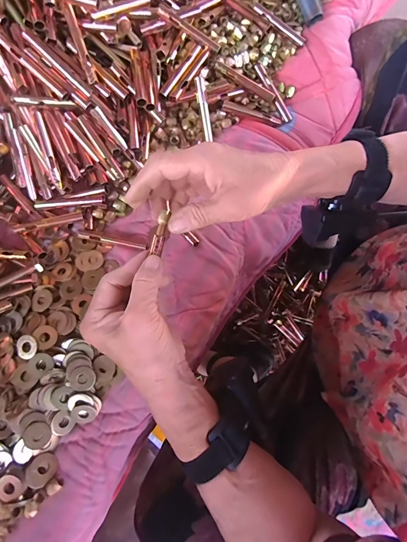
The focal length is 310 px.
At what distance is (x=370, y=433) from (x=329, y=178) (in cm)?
22.4

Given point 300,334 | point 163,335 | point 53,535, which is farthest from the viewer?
point 300,334

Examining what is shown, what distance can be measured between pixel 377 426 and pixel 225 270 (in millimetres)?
203

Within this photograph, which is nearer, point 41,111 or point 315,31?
point 41,111

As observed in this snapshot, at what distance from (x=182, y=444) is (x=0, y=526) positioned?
20.7 cm

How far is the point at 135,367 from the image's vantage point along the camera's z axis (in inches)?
9.63

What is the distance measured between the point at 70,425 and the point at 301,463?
0.25 m

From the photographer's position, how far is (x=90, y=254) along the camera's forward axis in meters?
0.37

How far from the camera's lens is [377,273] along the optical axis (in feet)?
1.19

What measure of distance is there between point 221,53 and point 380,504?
0.50 meters

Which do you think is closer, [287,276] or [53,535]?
[53,535]

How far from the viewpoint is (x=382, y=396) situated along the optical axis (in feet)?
0.91

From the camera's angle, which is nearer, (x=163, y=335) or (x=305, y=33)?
(x=163, y=335)

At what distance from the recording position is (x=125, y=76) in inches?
13.70

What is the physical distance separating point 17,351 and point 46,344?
3.0cm

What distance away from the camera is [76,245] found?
1.222 ft

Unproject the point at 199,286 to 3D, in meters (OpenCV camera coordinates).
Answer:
(-0.005, 0.018, 0.356)

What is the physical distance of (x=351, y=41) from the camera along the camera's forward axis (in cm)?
42.0

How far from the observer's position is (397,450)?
0.802 feet

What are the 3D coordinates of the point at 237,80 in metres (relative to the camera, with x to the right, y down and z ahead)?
(0.043, -0.241, 0.378)

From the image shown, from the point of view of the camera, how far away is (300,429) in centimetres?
36.6

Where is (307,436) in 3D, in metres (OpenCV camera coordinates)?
(0.119, 0.189, 0.362)

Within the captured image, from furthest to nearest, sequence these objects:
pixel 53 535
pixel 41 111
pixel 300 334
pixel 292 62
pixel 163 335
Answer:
pixel 300 334 > pixel 292 62 > pixel 41 111 > pixel 53 535 > pixel 163 335
